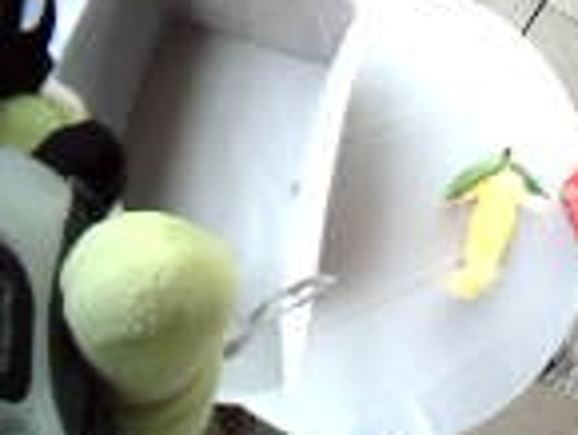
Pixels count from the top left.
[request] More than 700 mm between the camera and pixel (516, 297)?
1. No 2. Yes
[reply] 1
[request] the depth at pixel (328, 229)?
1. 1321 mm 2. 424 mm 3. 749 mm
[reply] 2
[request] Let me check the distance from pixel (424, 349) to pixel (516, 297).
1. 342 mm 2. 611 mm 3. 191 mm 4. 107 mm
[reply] 3
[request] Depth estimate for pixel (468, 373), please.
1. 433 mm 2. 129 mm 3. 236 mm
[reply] 1
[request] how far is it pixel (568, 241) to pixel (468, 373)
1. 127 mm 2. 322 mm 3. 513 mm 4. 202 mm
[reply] 2
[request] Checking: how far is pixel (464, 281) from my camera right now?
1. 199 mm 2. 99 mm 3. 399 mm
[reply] 3
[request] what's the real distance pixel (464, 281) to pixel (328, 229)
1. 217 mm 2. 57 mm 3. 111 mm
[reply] 1
